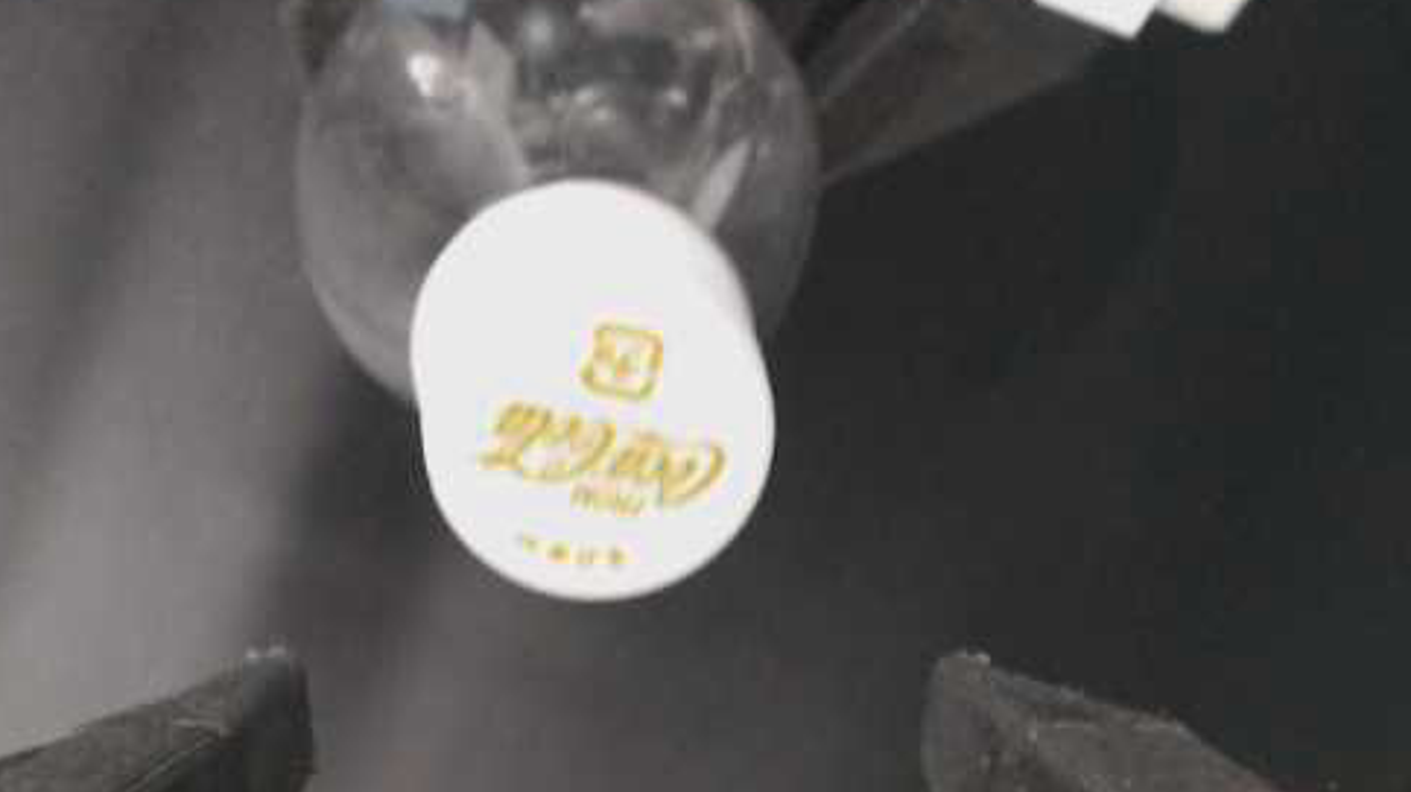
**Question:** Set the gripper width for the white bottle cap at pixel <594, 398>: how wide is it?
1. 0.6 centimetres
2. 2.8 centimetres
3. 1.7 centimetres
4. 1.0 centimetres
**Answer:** 2

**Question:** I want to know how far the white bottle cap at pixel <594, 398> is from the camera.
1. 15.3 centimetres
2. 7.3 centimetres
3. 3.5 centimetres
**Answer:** 1

